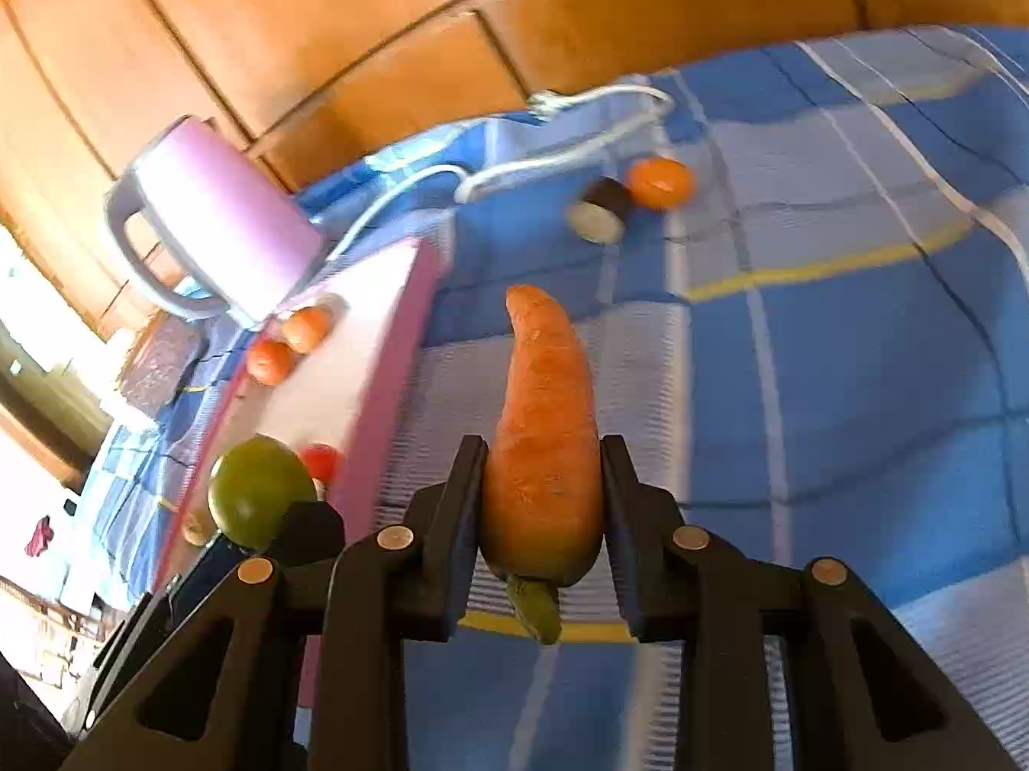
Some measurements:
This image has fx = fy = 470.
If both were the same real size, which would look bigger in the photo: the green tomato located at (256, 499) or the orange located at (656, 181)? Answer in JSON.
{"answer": "the green tomato"}

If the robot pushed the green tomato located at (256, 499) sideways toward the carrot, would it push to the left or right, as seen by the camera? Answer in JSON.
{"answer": "right"}

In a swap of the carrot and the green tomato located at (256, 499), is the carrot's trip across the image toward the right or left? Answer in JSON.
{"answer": "left"}

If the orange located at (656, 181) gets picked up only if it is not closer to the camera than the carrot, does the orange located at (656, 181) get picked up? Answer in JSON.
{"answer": "yes"}

